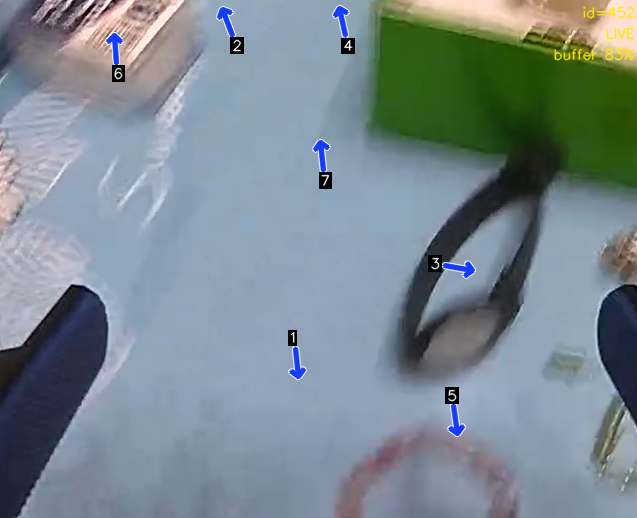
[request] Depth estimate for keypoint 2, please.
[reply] roughly 308 mm
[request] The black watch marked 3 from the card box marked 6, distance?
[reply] roughly 188 mm
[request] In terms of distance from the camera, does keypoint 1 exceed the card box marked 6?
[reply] no
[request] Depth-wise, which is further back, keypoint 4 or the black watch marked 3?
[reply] keypoint 4
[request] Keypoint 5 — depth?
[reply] roughly 202 mm
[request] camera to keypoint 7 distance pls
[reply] roughly 263 mm
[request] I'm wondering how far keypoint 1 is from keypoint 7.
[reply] roughly 106 mm
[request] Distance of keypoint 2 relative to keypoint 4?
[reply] roughly 65 mm
